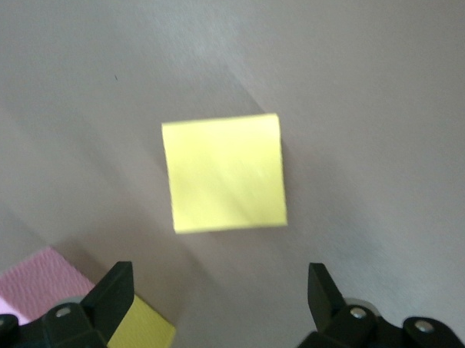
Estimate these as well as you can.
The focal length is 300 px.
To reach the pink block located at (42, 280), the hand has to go left.
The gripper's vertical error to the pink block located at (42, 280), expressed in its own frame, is 2.1cm down.
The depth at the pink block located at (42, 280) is 20.6cm.
